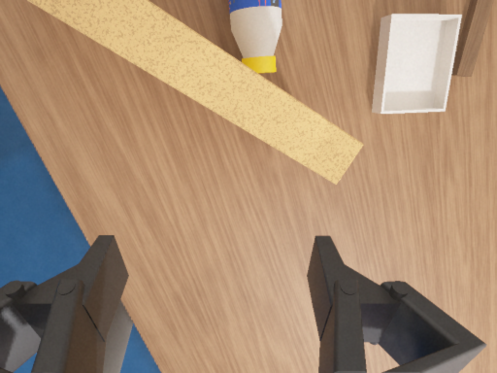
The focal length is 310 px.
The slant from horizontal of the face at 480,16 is 0°.
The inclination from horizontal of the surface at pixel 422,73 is 0°.
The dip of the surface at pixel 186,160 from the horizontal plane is 0°.
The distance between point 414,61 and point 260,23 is 6.9 inches.
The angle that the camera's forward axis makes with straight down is 20°.
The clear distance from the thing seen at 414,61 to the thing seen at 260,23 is 4.2 inches.
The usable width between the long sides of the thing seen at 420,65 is 2.6 inches.
